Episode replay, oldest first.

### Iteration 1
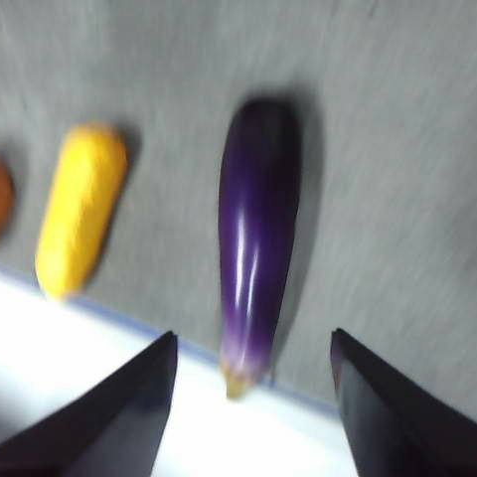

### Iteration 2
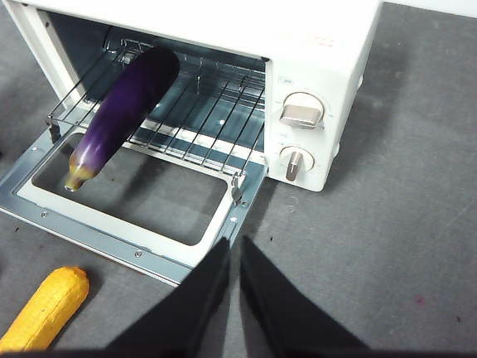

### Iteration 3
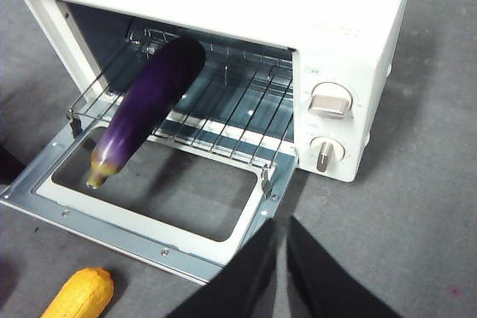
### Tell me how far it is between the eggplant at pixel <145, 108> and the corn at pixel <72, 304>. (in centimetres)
20.1

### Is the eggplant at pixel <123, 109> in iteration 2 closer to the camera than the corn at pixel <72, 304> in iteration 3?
nope

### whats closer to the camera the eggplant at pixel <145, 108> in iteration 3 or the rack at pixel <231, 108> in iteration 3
eggplant

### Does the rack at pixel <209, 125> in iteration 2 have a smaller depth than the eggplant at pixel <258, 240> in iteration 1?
nope

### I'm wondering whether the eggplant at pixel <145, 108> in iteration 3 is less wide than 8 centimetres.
yep

